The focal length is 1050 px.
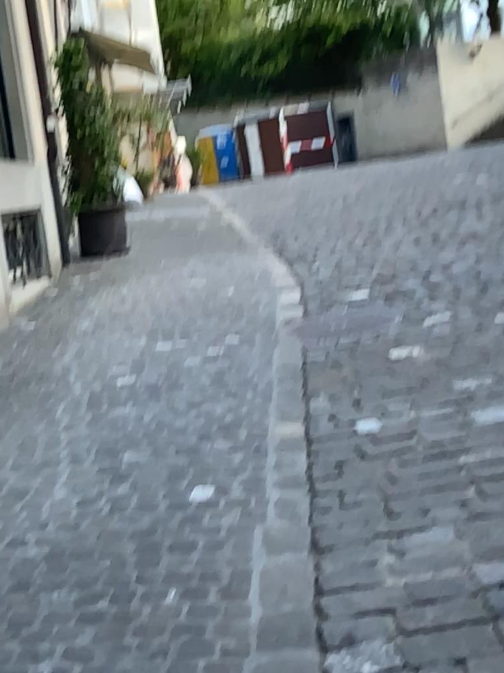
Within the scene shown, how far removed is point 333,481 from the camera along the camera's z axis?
357cm

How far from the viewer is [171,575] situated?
3.03m

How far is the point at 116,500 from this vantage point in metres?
3.66

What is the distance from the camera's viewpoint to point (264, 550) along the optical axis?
313 centimetres

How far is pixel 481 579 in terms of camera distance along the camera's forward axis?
2.78m

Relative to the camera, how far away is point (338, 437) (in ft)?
13.2

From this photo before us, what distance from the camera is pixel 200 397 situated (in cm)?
476

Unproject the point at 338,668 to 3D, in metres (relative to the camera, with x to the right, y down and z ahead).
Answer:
(0.19, 0.75, 2.47)

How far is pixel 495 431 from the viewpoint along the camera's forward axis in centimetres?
381

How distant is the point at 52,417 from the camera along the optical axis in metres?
4.77
